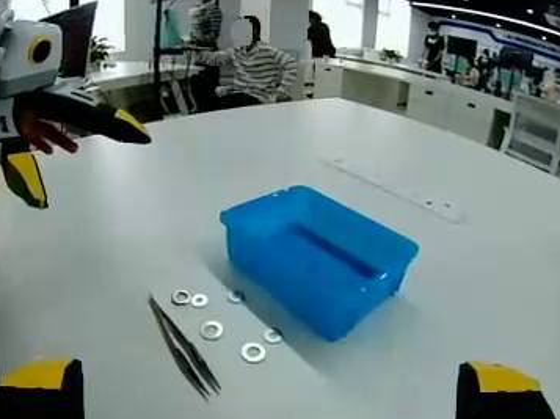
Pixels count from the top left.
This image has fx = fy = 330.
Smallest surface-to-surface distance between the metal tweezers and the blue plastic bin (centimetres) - 8.4 cm
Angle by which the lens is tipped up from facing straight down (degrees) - 61 degrees
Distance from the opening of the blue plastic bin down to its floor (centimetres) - 5.1 cm
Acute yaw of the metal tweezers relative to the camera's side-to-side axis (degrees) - 53 degrees
